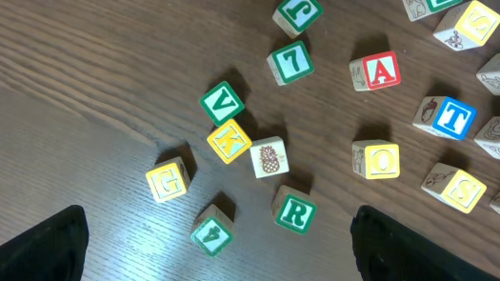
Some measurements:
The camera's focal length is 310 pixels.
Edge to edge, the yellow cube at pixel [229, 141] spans 0.030m.
